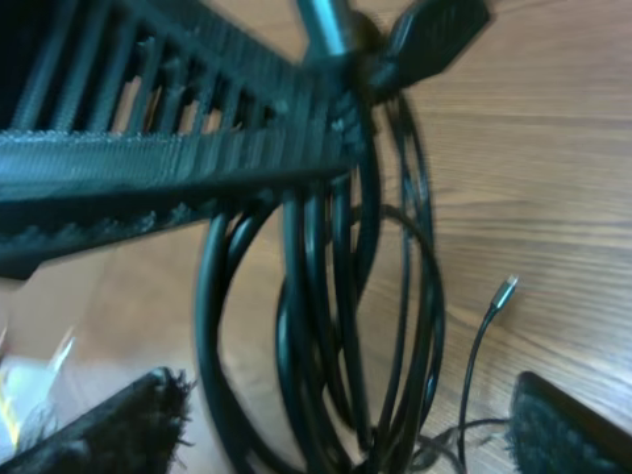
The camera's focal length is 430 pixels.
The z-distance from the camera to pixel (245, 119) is 8 cm.
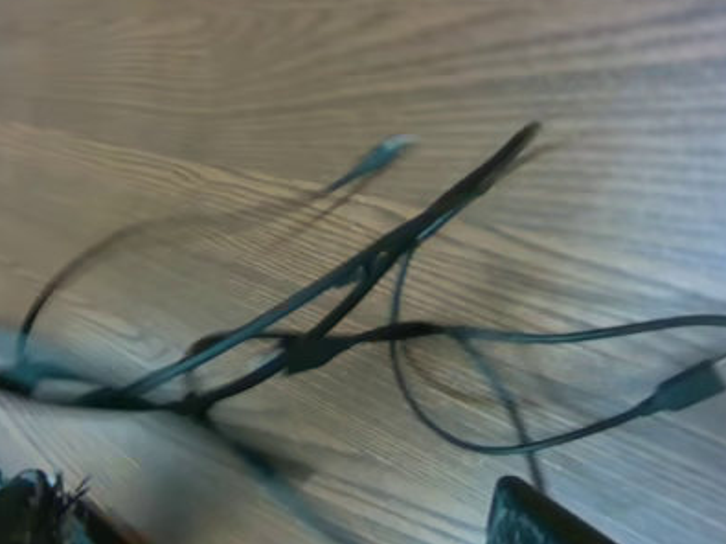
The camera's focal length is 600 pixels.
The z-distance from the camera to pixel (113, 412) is 56 cm.
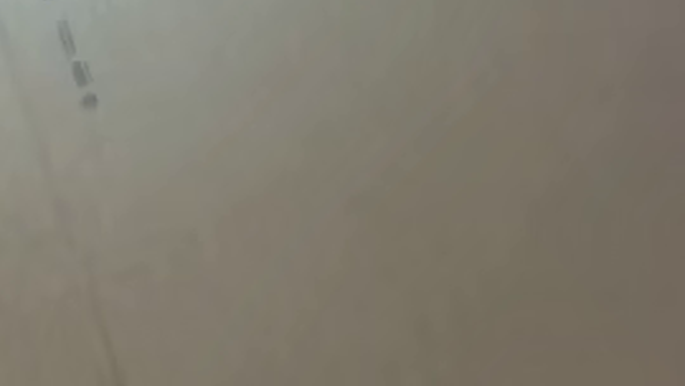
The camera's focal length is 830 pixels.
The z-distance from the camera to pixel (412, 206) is 65 cm.
